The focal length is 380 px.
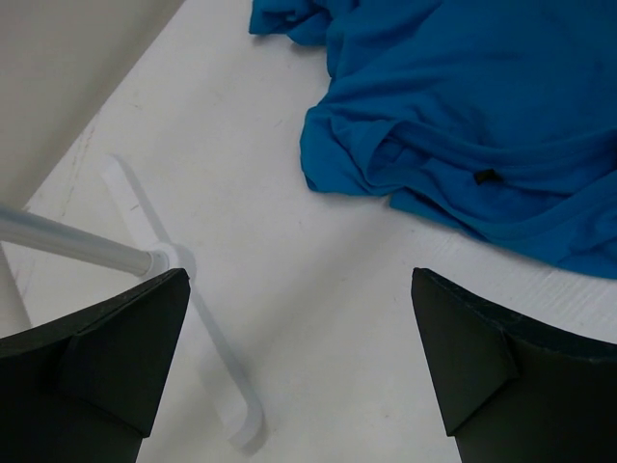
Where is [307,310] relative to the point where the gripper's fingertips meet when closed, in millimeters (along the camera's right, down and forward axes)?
(2, 47, 178)

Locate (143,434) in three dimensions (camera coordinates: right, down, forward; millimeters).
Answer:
(-51, 60, 113)

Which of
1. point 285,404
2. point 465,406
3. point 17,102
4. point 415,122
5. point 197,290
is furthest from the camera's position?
point 17,102

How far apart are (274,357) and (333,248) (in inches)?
4.26

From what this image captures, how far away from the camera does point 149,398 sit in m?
0.117

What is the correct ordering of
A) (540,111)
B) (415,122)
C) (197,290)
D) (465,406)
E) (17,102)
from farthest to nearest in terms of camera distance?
1. (17,102)
2. (197,290)
3. (415,122)
4. (540,111)
5. (465,406)

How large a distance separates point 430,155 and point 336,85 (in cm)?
10.8

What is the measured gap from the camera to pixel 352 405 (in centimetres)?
29.3

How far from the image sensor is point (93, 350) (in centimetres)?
8.8

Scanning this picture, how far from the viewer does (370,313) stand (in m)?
0.305

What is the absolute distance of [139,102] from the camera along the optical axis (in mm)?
501

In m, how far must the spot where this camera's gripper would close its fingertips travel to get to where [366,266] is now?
0.175

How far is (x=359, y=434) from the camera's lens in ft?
0.936

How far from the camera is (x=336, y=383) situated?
0.991ft

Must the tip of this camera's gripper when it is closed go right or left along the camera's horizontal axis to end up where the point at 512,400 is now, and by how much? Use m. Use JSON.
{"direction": "right", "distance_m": 0.046}

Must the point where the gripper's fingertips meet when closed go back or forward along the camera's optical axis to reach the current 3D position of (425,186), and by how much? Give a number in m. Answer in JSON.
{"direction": "forward", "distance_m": 0.141}

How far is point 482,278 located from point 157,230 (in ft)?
1.066

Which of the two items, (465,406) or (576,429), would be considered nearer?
(576,429)

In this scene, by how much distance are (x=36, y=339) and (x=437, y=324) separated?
0.108 m

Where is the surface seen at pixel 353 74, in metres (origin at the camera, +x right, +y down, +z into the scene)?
(0.037, -0.142, 0.330)

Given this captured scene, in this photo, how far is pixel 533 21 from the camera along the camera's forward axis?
26.7cm

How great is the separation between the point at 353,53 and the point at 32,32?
0.408 meters

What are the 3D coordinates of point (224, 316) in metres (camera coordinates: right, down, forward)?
(-0.083, 0.076, 0.361)

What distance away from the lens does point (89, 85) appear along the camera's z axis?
1.750 feet

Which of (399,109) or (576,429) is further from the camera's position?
(399,109)

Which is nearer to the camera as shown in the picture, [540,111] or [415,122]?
[540,111]

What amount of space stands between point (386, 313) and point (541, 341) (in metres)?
0.230
